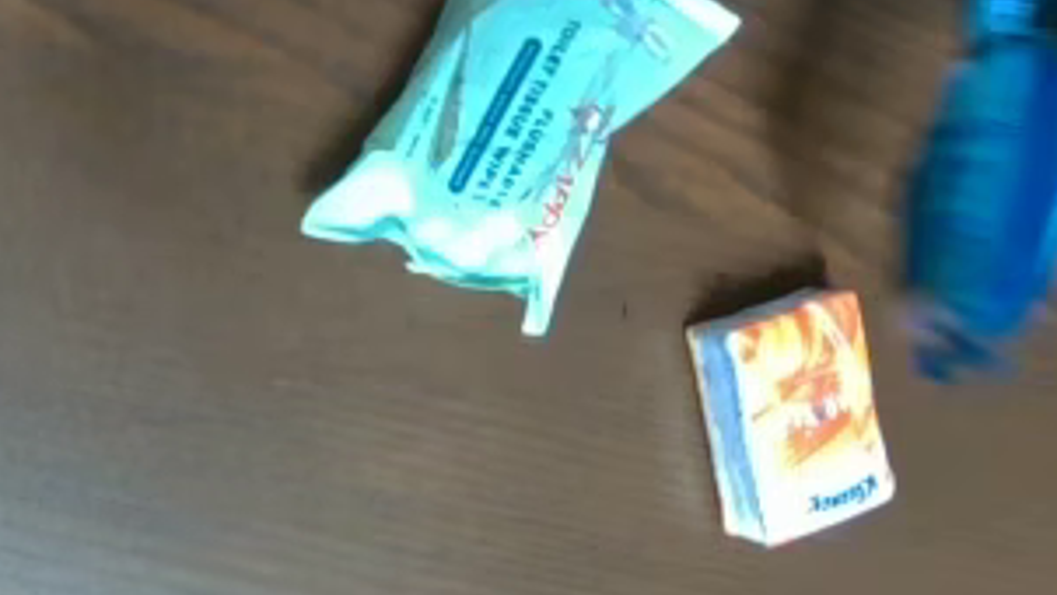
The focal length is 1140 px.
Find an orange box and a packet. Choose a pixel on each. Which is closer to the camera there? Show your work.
Orange box: pixel (782, 362), depth ~ 36.2 cm
Packet: pixel (579, 29), depth ~ 32.6 cm
Comparison: 32.6 < 36.2
Answer: packet
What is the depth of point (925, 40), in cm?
41.1
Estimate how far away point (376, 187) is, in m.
0.317
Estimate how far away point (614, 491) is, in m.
0.379
